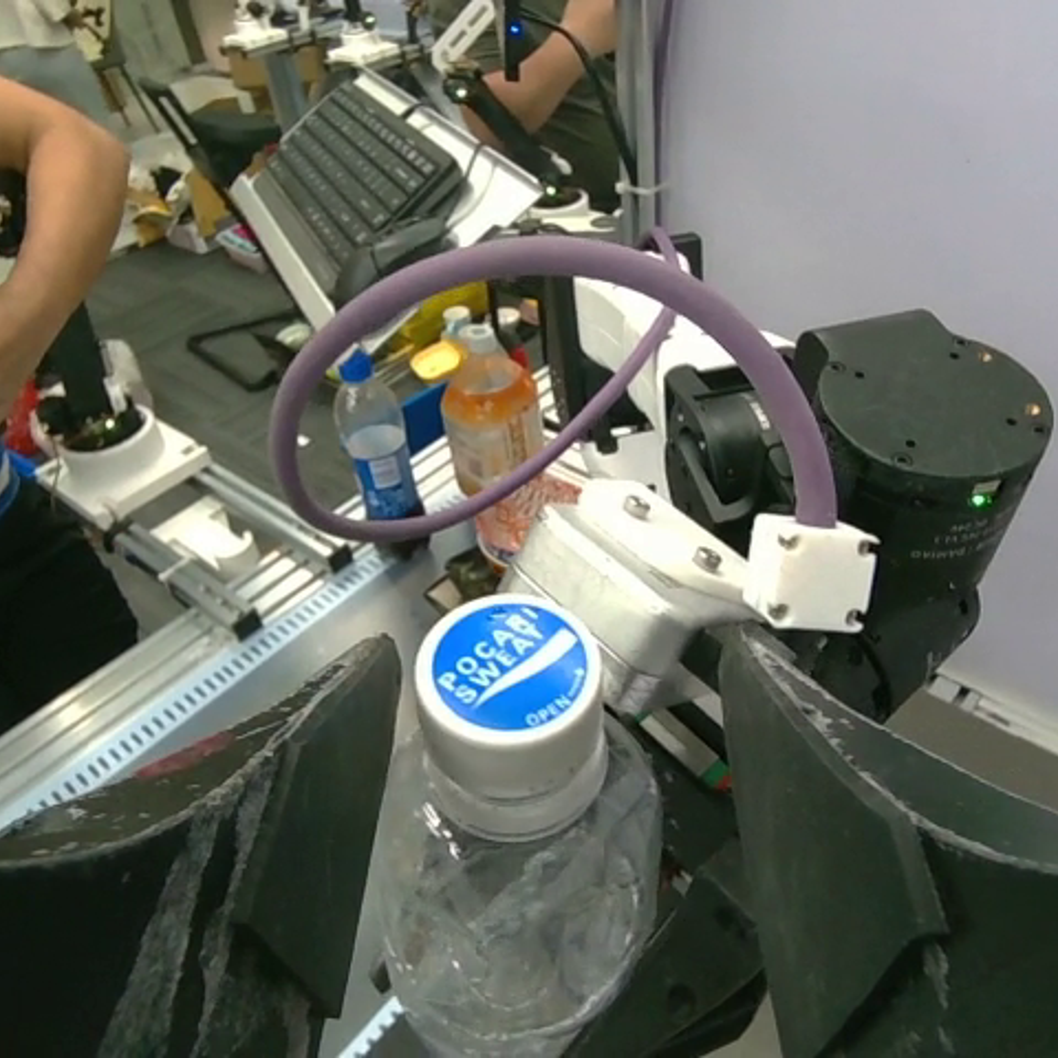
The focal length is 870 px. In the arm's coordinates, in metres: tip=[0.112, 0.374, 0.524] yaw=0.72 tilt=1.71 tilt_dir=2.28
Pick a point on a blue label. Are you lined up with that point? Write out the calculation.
Blue label: pixel (510, 662)
Where the gripper would land if lowered vertically: (560, 653)
Gap right in the picture ≈ -0.007 m
Gap up in the picture ≈ -0.011 m
Picture right, in the arm's axes = (cos(yaw), sin(yaw)) = (cos(0.72), sin(0.72)) = (0.752, 0.659)
Picture up, in the arm's axes = (-sin(yaw), cos(yaw)) = (-0.659, 0.752)
Move = gap right * picture right + gap up * picture up = -0.007 * (0.752, 0.659) + (-0.011) * (-0.659, 0.752) = (0.002, -0.013) m
Target = tip + move = (0.112, 0.374) + (0.002, -0.013) = (0.114, 0.361) m
Length of the move = sqrt(0.002^2 + (-0.013)^2) = 0.013 m
Lined up (within 0.02 m)? 0.013 < 0.02, so yes
